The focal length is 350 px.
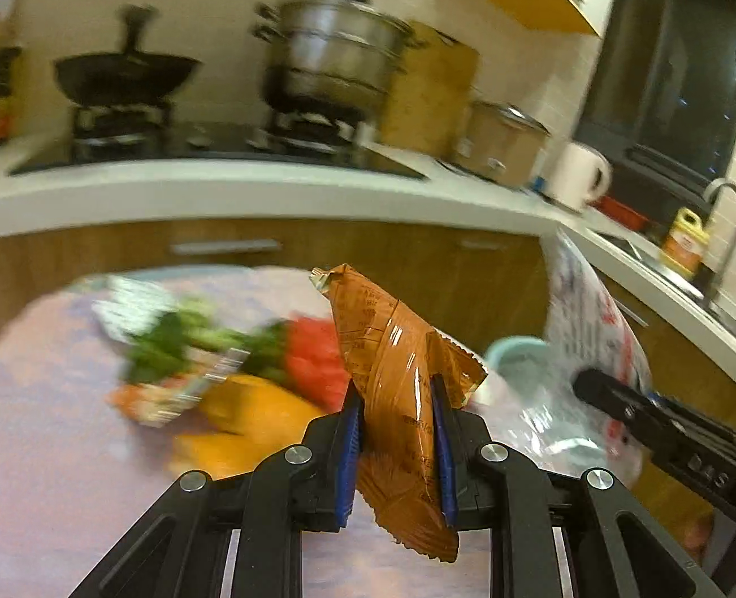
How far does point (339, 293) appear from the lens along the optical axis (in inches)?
4.75

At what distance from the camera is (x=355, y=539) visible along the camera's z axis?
0.599 ft

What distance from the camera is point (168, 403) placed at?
0.666ft

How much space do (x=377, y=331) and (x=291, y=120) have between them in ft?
2.248

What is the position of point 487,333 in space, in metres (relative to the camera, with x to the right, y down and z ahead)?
(0.335, 0.096, 0.930)

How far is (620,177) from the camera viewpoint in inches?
41.56

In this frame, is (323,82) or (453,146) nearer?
(323,82)

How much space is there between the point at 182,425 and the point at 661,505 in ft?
3.253

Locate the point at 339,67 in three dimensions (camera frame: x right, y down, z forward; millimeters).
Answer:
(-62, -430, 541)

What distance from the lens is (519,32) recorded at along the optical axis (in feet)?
3.228

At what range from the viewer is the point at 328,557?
16.8 cm

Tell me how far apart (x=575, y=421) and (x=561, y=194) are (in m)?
1.058

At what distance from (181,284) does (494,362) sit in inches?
16.75

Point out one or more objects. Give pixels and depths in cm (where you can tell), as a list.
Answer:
- pink patterned cloth [48, 466]
- white counter [229, 189]: 37.8 cm
- red plastic bag [314, 358]: 25.5 cm
- orange-brown snack wrapper [393, 358]: 10.5 cm

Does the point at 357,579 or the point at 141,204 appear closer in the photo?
the point at 357,579

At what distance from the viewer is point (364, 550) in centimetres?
17.7

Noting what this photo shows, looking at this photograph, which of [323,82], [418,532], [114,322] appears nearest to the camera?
[418,532]

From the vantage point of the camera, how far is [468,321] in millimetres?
843
